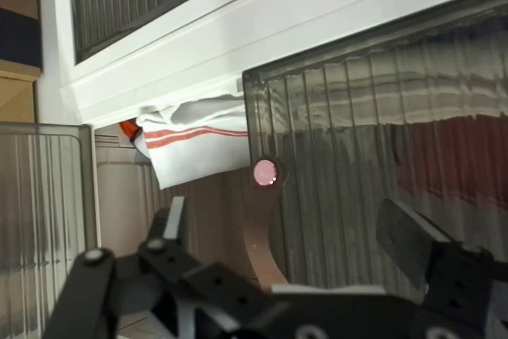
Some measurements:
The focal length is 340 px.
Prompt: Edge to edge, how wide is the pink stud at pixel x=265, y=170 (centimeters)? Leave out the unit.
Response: 1.3

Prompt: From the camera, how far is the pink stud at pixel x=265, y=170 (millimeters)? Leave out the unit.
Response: 198

